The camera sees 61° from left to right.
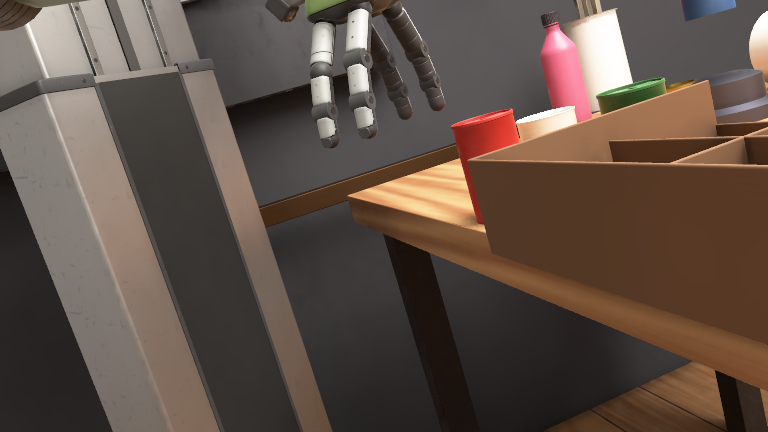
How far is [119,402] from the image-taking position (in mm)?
787

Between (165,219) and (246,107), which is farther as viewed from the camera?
(246,107)

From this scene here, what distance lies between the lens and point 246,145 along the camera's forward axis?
1321 mm

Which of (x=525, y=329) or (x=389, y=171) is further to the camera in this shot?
(x=525, y=329)

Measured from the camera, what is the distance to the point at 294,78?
49.72 inches

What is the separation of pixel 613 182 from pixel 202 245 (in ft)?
2.048

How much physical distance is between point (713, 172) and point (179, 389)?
677 millimetres

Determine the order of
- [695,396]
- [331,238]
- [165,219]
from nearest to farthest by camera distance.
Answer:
[165,219], [331,238], [695,396]

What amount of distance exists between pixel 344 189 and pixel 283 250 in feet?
0.655

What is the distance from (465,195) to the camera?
2.659 feet

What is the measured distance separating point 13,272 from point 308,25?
73.1 cm

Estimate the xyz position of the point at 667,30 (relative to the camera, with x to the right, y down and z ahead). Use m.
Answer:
(0.695, -0.455, 1.585)

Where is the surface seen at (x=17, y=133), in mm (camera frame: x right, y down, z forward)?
(-411, -93, 725)

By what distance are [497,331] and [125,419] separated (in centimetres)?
93.9

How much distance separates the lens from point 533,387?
1569 mm

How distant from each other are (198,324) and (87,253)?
0.539 feet

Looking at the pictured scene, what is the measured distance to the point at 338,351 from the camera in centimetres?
141.8

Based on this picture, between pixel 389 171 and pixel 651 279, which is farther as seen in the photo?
pixel 389 171

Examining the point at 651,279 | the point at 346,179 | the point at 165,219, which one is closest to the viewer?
the point at 651,279

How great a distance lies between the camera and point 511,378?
154.9 centimetres

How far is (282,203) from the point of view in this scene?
1.251m

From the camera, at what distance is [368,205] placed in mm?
1004

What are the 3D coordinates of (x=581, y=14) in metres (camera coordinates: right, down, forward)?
(0.395, -0.403, 1.293)
